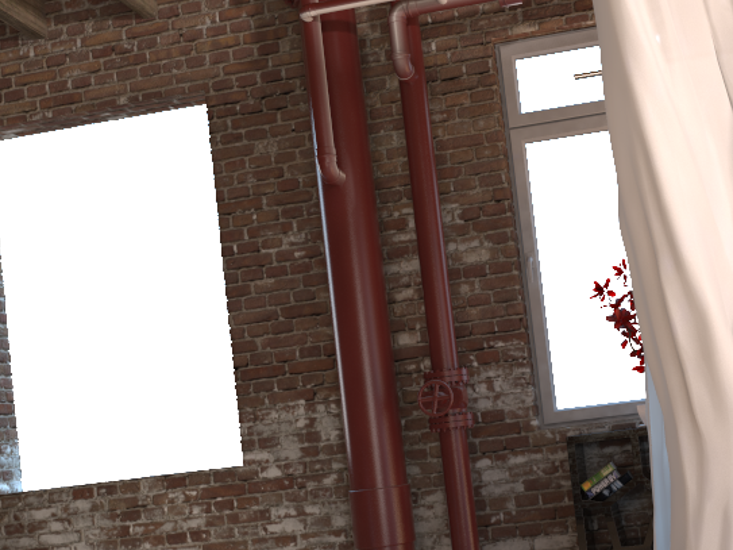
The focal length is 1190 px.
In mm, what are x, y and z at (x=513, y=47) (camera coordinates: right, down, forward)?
(681, -1052, 5564)

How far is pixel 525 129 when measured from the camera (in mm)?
5509

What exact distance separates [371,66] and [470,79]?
0.48m

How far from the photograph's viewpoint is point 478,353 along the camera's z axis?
5398 mm

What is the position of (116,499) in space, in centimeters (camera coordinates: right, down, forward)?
(-119, 108, 585)

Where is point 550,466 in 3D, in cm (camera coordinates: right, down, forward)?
(82, 86, 525)

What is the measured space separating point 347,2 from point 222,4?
1013 millimetres

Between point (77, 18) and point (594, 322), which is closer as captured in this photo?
point (594, 322)

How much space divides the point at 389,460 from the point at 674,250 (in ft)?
11.7

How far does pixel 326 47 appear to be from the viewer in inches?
213

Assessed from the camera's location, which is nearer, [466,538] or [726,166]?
[726,166]

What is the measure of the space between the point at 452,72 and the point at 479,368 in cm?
137

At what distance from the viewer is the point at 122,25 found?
608 centimetres

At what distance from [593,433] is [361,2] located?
6.80 feet

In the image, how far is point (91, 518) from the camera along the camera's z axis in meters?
5.88

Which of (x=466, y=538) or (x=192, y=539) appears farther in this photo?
(x=192, y=539)

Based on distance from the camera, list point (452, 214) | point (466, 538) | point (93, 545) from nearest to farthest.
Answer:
point (466, 538), point (452, 214), point (93, 545)

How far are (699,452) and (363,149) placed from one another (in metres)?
3.79

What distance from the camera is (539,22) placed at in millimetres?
5470

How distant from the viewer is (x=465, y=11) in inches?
219

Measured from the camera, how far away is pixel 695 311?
171 cm

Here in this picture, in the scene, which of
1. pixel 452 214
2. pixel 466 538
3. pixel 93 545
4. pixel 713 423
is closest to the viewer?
pixel 713 423

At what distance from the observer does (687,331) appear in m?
1.73
